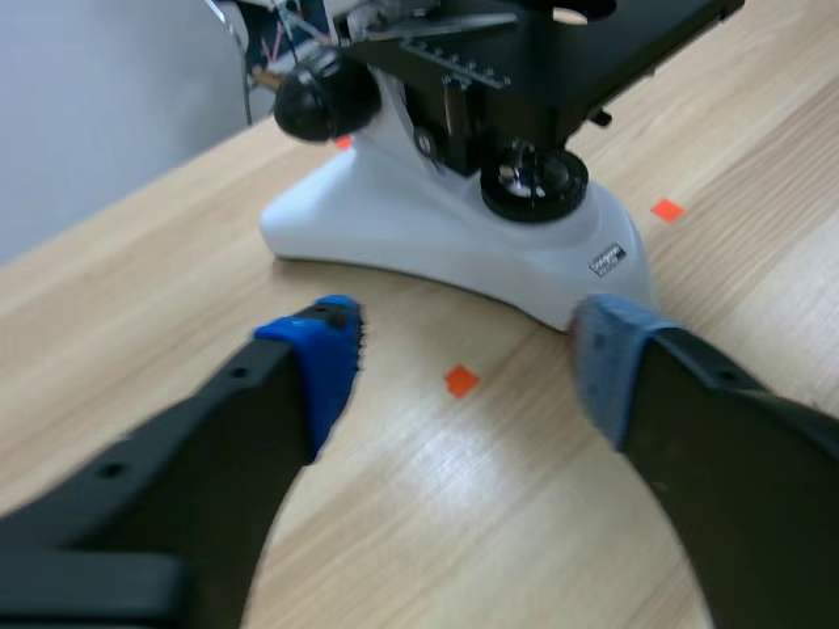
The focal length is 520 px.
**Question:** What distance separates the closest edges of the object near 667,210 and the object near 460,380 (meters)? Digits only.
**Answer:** 0.196

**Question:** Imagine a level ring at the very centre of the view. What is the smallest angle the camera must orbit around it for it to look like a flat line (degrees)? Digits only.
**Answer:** 52

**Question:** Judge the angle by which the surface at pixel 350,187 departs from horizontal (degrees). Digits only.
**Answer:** 14

